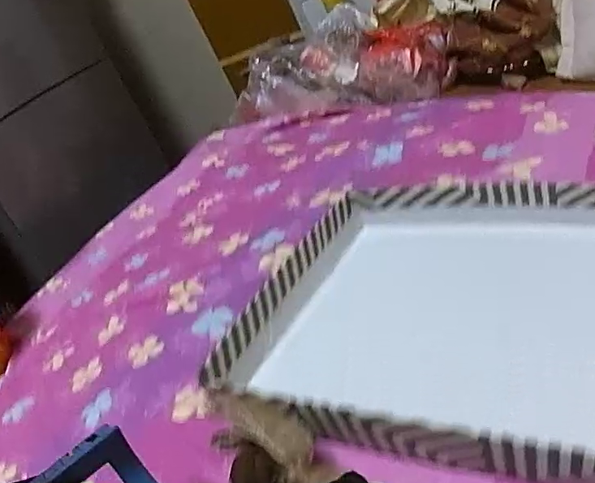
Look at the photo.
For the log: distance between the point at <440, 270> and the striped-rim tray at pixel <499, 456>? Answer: About 0.182m
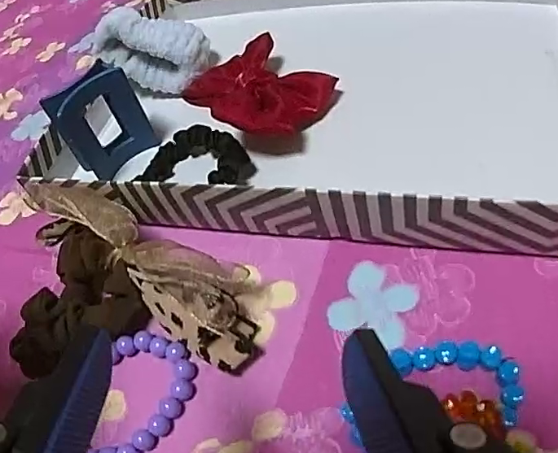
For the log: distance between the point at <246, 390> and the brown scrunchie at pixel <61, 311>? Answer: About 0.097m
